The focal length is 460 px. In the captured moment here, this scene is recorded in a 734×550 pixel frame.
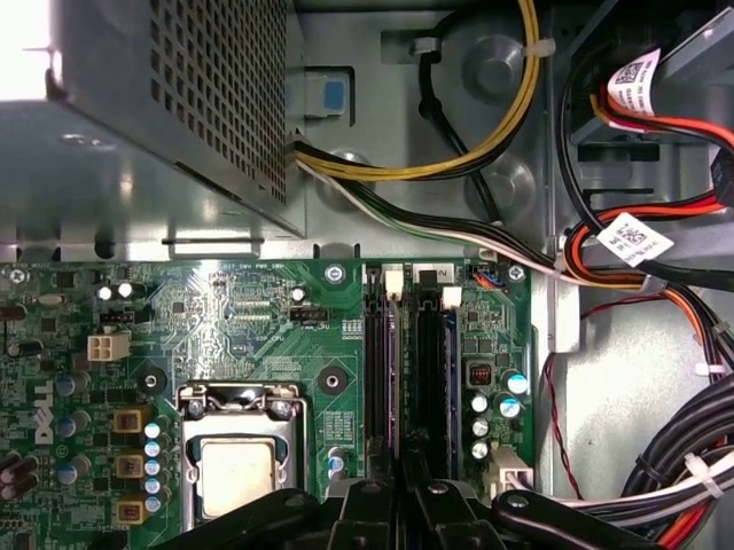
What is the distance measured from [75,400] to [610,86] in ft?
0.742

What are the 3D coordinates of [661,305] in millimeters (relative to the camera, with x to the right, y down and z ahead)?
(127, 10, 194)

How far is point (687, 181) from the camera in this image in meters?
0.184

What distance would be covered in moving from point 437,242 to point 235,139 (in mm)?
105

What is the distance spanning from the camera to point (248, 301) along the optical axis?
186mm

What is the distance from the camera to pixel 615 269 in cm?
16.2

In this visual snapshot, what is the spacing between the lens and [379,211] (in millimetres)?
177

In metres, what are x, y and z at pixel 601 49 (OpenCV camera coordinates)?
(0.068, -0.066, 0.129)

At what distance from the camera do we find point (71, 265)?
0.188 metres

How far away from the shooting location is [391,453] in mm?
142

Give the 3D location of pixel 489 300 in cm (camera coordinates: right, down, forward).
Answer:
(5.0, 0.8, 18.2)

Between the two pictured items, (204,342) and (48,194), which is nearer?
(48,194)

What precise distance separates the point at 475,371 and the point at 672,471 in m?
0.068

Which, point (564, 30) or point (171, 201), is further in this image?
point (564, 30)

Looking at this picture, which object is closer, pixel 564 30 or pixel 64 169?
pixel 64 169

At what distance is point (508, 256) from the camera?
6.91 inches

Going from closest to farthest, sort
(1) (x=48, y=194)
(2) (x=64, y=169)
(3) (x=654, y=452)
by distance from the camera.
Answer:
(2) (x=64, y=169), (1) (x=48, y=194), (3) (x=654, y=452)

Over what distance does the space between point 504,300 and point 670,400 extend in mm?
90

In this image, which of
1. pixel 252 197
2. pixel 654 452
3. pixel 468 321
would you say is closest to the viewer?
pixel 252 197

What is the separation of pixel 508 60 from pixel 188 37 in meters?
0.157

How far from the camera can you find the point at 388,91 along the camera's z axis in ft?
0.637

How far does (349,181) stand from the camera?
0.173m

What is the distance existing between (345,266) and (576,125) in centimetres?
10.7
